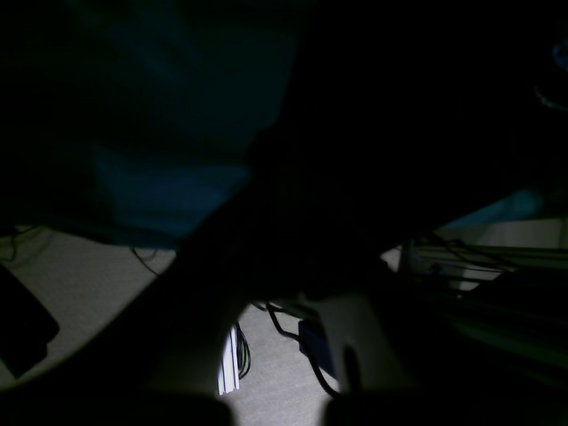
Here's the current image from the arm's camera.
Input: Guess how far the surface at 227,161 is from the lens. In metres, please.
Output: 0.198 metres
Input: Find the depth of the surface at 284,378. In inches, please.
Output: 34.5 inches
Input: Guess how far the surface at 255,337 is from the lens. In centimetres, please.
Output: 85.0 centimetres
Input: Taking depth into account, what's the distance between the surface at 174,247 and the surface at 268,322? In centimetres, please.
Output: 73.0 centimetres
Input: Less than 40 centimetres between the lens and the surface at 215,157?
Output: Yes
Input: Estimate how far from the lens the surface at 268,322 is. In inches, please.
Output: 34.1 inches
